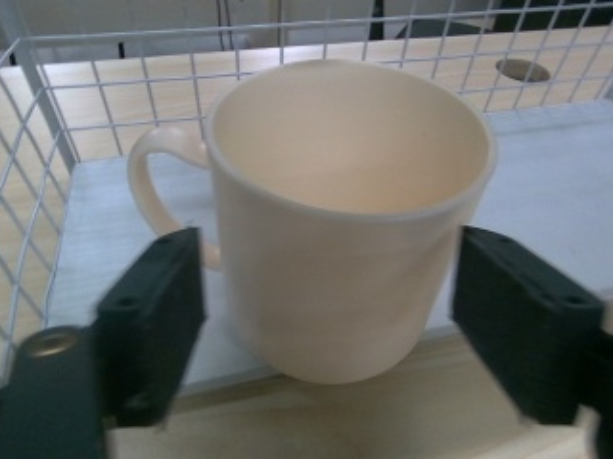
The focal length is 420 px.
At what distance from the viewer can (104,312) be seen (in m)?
0.068

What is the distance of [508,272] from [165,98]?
0.304 meters

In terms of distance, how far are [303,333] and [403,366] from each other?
0.237 ft

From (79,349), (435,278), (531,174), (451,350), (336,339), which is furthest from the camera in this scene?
(531,174)

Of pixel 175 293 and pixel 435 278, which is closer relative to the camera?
pixel 175 293

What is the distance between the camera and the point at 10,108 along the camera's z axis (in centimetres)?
30.6

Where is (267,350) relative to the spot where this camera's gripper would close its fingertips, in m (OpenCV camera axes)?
(-0.019, 0.037, 0.036)

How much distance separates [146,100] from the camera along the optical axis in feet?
1.049

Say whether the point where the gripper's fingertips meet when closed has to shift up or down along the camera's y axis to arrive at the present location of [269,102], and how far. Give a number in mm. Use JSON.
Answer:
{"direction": "up", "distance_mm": 53}

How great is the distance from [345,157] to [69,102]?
0.250 metres

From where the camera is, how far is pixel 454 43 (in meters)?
0.427

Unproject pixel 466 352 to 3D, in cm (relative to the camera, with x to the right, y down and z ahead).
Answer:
(7.2, 5.6, 19.1)

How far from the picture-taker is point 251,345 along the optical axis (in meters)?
0.159

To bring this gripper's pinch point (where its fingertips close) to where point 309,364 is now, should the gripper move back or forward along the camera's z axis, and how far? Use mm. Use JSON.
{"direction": "forward", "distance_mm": 30}

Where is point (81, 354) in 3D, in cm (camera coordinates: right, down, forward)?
(-3.5, 1.9, 6.2)

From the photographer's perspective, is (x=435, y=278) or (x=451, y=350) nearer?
(x=435, y=278)

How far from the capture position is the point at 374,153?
17.1 centimetres

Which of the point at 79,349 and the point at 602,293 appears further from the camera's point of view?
the point at 602,293

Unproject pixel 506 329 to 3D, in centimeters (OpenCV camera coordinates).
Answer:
(4.0, 2.0, 8.4)

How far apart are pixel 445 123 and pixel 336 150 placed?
4.9cm

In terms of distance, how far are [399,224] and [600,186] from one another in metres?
0.234

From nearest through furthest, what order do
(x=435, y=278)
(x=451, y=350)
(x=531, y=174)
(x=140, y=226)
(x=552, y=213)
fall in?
(x=435, y=278)
(x=451, y=350)
(x=140, y=226)
(x=552, y=213)
(x=531, y=174)

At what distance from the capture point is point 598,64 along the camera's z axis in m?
0.399

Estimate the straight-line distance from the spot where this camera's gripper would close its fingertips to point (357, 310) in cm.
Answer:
2.1

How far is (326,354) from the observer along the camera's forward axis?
0.138 metres

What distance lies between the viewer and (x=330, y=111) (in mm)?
166

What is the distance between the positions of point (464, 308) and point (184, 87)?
306mm
